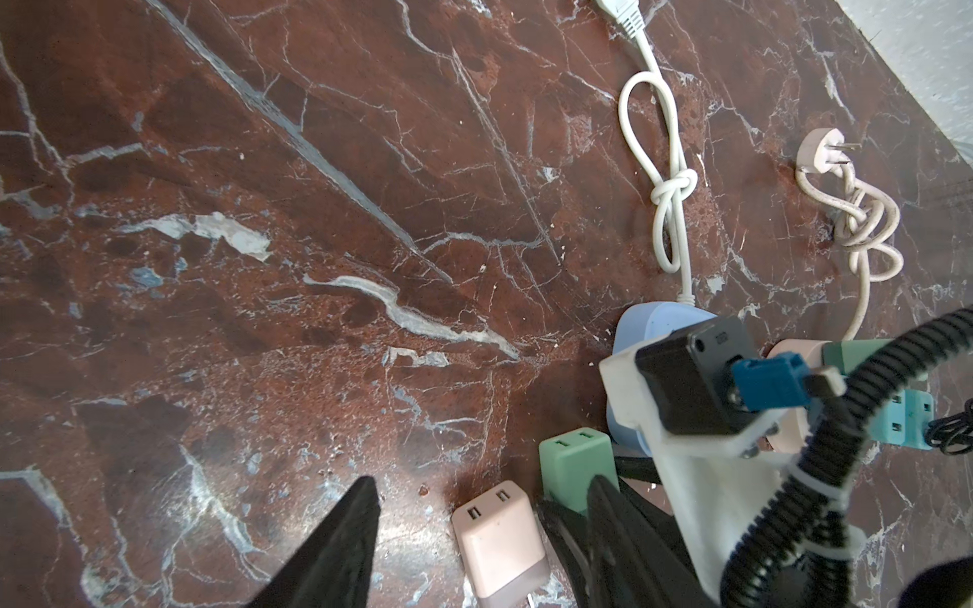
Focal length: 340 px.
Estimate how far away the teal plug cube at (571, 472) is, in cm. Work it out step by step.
True size ≈ 4.4 cm
Endpoints: (542, 478), (614, 465)
Apparent size = sqrt((614 - 542)^2 + (478 - 465)^2) = 73 px
Depth = focal length * true size / apparent size = 340 * 4.4 / 73 = 20.5 cm
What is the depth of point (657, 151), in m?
0.271
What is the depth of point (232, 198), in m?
0.163
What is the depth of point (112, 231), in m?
0.146
